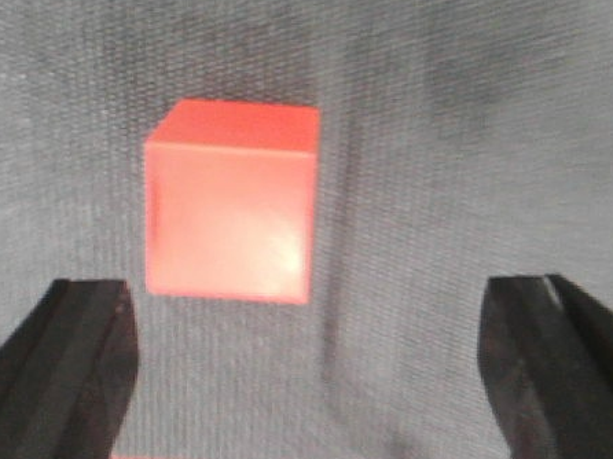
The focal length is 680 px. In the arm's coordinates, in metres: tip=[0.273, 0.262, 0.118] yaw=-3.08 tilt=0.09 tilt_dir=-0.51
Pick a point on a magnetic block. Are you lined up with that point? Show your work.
Magnetic block: pixel (230, 166)
Spot straight below the gripper: (306, 271)
Gap right in the picture ≈ -0.015 m
Gap up in the picture ≈ 0.021 m
Picture right, in the arm's axes = (cos(yaw), sin(yaw)) = (cos(-3.08), sin(-3.08)) = (-0.998, -0.062)
Picture up, in the arm's axes = (-sin(yaw), cos(yaw)) = (0.062, -0.998)
Move = gap right × picture right + gap up × picture up = -0.015 × (-0.998, -0.062) + 0.021 × (0.062, -0.998) = (0.016, -0.020) m
Target = tip + move = (0.273, 0.262) + (0.016, -0.020) = (0.289, 0.242) m
Length of the move = √(0.016² + (-0.020)²) = 0.026 m
Lined up (within 0.02 m)? 0.026 ≥ 0.02, so no
